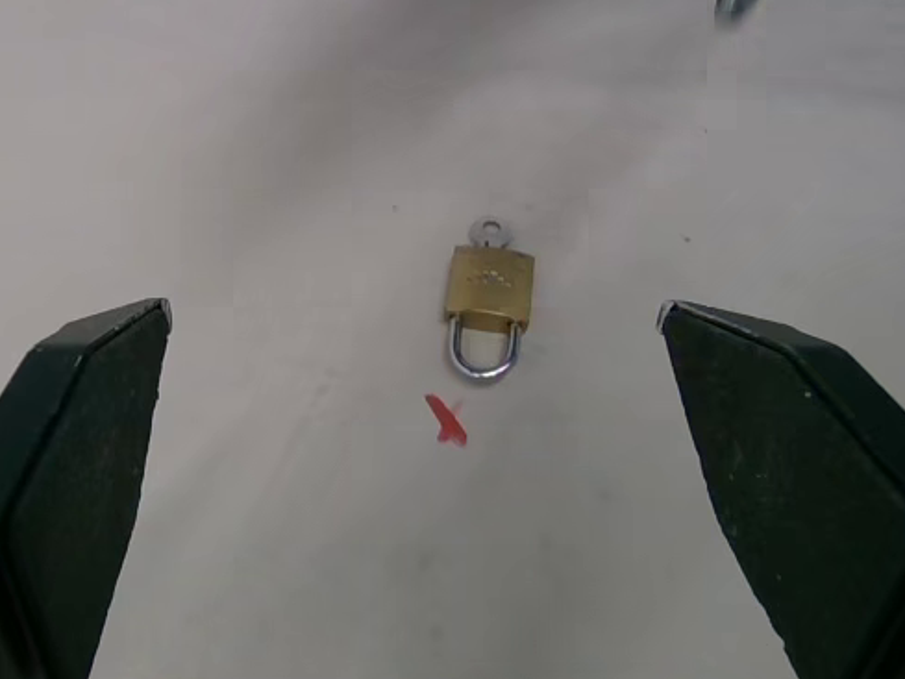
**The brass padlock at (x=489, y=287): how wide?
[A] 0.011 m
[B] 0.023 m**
B

